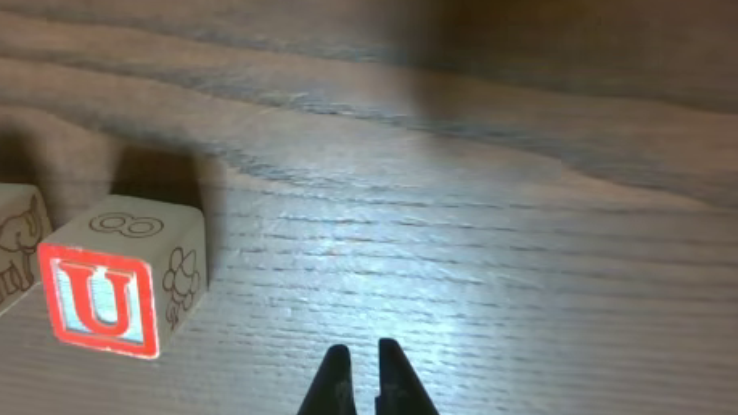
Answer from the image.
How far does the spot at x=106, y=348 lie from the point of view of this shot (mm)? 132 mm
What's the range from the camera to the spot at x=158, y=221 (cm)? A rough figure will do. 14 cm
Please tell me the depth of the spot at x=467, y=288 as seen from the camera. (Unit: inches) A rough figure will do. 6 in
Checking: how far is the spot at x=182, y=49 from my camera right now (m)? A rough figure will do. 0.13 m
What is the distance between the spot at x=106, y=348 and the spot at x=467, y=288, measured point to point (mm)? 96 mm
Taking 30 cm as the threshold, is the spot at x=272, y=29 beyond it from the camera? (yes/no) no
